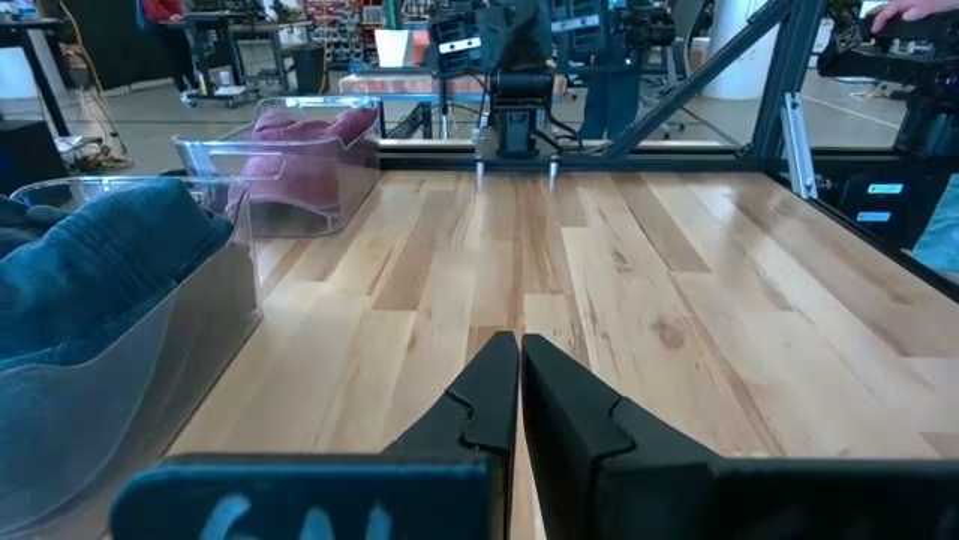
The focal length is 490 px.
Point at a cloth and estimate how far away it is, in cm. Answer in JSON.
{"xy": [84, 279], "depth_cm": 23.7}
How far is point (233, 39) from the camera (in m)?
3.919
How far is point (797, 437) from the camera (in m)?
0.281
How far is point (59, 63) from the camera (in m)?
3.470
